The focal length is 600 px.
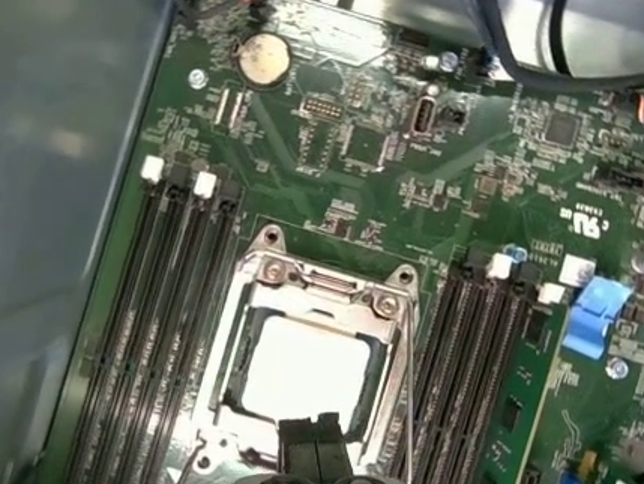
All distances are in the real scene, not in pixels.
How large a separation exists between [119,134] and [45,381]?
0.326 feet

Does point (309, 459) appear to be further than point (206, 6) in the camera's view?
No

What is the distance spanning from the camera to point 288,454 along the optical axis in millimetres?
139

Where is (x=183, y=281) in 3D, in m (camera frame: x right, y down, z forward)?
(-0.055, 0.016, 0.233)

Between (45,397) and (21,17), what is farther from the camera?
(45,397)

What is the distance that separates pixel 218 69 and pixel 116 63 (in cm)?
5.2

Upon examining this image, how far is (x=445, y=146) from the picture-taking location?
24.1 cm

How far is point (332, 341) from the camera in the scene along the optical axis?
23.2cm

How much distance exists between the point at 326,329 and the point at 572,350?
0.100 meters

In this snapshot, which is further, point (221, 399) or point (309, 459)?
point (221, 399)

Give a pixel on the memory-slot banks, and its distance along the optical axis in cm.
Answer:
[152,323], 23.4 cm

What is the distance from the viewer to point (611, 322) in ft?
0.815

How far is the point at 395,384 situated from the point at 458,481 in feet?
0.151

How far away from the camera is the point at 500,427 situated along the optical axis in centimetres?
23.5

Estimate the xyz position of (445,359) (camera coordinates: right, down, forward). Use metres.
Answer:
(0.048, 0.046, 0.243)

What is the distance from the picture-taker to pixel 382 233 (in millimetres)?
241

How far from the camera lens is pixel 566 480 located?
24.6cm

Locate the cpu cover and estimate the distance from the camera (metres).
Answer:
[317,283], 0.234 metres

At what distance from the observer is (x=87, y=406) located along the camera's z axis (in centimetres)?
23.1
